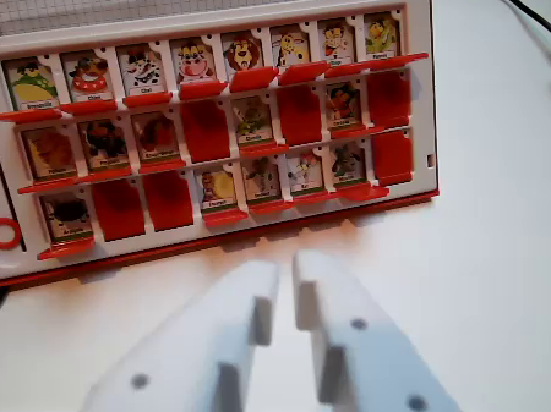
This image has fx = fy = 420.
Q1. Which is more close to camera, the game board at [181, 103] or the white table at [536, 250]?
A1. game board

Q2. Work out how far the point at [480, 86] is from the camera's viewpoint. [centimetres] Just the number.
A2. 39.9

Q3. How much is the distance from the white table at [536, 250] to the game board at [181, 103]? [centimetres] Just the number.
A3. 26.0

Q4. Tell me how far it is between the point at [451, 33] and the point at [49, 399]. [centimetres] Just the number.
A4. 46.1

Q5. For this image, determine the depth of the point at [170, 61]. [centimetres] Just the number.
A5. 25.6

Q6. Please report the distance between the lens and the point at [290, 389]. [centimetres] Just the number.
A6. 23.9

